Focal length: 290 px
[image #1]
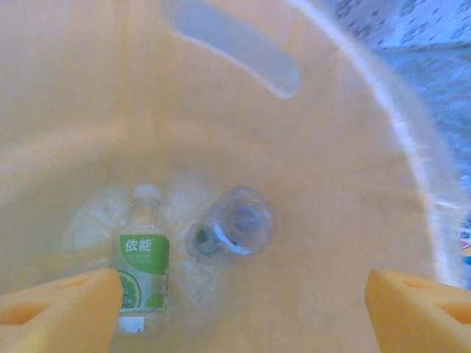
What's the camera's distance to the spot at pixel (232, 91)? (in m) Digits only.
0.190
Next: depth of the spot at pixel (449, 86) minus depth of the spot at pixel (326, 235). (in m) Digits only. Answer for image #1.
0.365
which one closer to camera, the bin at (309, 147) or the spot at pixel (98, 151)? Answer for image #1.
bin at (309, 147)
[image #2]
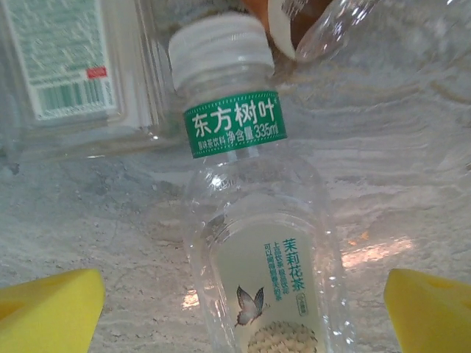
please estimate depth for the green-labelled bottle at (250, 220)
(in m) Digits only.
0.097
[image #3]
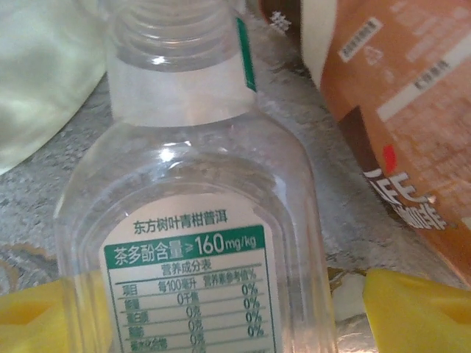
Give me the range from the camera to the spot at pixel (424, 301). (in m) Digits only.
0.067
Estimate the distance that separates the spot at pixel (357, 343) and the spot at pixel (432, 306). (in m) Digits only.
0.053
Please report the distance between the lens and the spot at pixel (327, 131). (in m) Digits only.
0.109
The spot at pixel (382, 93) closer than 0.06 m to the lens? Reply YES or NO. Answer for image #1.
NO
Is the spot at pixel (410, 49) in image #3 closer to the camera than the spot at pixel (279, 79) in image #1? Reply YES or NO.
YES
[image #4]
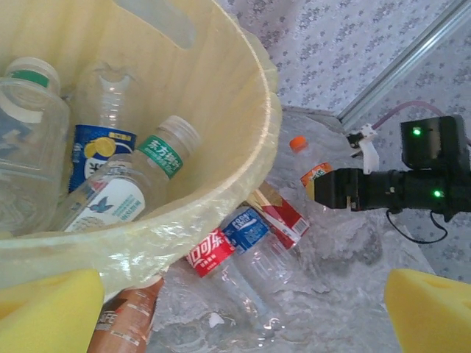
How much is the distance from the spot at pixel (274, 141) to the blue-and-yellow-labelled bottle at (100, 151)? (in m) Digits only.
0.167
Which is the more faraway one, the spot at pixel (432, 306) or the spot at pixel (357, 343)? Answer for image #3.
spot at pixel (357, 343)
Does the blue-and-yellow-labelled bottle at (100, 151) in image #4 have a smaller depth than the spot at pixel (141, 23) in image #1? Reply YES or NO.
NO
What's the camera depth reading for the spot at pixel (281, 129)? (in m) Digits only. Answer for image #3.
0.109
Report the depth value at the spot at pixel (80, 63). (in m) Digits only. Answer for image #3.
0.096
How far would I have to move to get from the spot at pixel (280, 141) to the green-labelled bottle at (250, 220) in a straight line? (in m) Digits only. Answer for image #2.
0.033
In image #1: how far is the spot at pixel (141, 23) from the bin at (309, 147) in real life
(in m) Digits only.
0.118
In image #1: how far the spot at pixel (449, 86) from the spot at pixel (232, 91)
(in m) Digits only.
0.544
